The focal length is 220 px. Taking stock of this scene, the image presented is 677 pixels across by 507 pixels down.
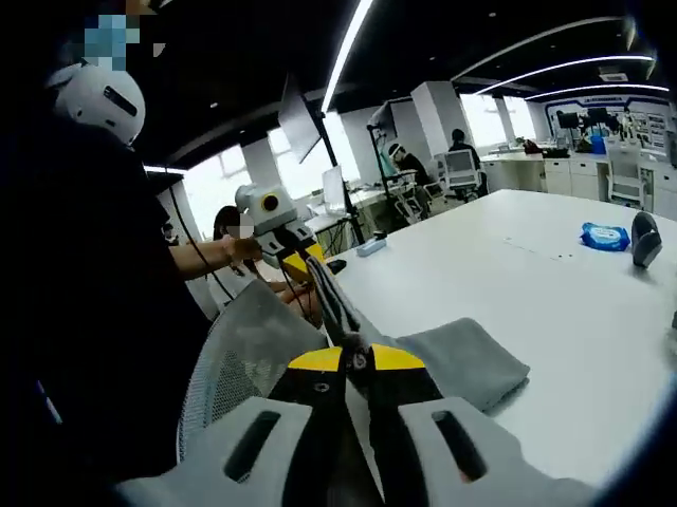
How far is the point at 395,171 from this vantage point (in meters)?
2.043

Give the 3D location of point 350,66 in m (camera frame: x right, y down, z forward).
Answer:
(0.009, -2.955, 2.762)

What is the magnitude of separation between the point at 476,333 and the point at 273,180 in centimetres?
487.9

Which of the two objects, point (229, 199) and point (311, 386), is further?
point (229, 199)

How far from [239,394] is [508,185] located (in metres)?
3.826

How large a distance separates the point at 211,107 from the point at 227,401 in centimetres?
383.9

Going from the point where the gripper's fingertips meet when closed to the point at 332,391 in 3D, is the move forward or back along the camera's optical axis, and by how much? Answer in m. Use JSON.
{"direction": "back", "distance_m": 0.061}

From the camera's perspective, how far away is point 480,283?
1.461ft

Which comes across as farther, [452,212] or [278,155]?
[278,155]

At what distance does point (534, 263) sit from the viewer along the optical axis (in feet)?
1.353

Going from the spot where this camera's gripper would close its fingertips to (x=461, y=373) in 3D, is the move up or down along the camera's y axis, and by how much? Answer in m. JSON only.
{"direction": "down", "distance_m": 0.127}

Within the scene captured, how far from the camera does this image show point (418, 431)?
0.140ft

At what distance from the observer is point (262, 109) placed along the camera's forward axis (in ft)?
10.613

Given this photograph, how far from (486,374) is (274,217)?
38.7cm

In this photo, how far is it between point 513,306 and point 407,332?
0.218 m

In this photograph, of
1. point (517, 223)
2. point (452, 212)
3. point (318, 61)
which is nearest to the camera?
point (517, 223)

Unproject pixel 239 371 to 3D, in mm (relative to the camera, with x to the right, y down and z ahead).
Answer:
(-148, 167, 239)

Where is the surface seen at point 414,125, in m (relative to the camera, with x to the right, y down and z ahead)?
(1.540, -2.936, 4.657)

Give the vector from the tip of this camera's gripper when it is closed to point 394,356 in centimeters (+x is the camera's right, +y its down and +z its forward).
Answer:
(0.9, -0.4, -3.4)

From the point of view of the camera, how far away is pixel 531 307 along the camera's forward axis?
30.6cm

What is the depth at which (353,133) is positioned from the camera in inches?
183.04

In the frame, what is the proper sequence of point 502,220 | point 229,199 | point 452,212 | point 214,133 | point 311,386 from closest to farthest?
point 311,386 → point 502,220 → point 452,212 → point 214,133 → point 229,199

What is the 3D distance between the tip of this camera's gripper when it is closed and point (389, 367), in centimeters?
4.5

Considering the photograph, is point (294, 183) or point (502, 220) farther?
point (294, 183)

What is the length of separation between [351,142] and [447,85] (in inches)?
103.37

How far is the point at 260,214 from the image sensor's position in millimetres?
306

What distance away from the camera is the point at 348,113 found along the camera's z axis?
14.848 feet
